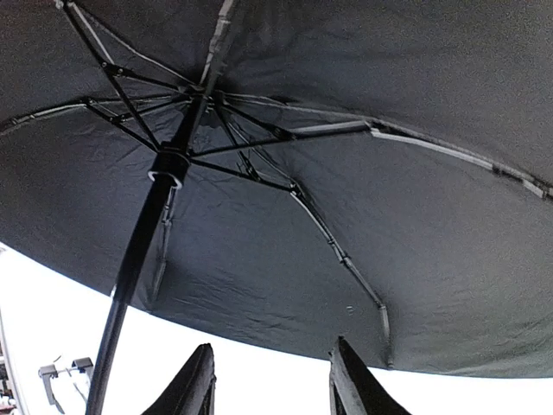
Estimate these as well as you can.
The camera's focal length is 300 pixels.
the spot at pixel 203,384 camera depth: 7.6 centimetres.
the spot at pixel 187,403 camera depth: 6.1 centimetres.
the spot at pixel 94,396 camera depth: 11.3 centimetres.
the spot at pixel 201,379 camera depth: 7.4 centimetres.
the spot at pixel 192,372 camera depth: 7.2 centimetres.
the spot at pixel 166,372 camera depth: 67.2 centimetres.
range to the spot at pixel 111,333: 12.7 centimetres.
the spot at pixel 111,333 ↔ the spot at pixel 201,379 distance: 8.2 centimetres.
